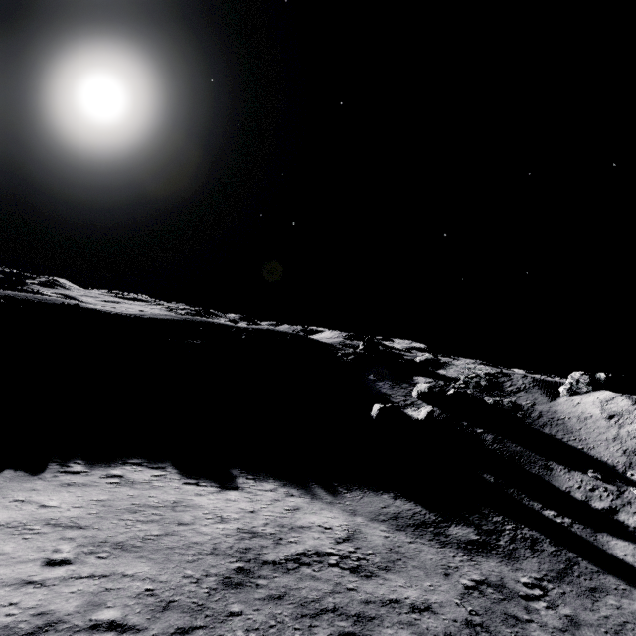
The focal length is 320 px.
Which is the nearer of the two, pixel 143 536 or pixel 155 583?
pixel 155 583

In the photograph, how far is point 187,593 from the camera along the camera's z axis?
34.1 feet

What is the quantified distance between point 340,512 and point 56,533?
13.2m

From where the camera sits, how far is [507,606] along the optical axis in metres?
14.0

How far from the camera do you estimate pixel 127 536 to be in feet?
41.3

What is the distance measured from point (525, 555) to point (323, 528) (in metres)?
11.8

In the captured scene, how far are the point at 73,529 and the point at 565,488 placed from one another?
102 ft

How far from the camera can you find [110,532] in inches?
497

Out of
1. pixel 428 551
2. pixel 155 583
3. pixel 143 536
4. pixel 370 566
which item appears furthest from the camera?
pixel 428 551

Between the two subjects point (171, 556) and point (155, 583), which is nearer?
point (155, 583)

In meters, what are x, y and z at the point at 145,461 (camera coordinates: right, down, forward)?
(-10.33, 8.60, 19.05)

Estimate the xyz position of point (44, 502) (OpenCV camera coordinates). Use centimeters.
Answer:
(-1178, 793, 1369)

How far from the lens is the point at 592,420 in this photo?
102ft

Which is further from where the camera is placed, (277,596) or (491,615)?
(491,615)

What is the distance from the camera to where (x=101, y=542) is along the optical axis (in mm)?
11977

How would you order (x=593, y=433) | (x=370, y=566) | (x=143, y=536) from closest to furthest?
(x=143, y=536)
(x=370, y=566)
(x=593, y=433)

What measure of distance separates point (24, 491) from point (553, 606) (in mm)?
24565

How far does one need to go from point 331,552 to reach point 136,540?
820 cm

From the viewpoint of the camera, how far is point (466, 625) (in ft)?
40.0

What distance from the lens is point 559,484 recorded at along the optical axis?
2448 cm

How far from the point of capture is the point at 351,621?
10953 millimetres

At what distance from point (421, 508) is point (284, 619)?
44.0ft

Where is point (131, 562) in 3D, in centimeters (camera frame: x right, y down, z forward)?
(-659, 867, 1125)
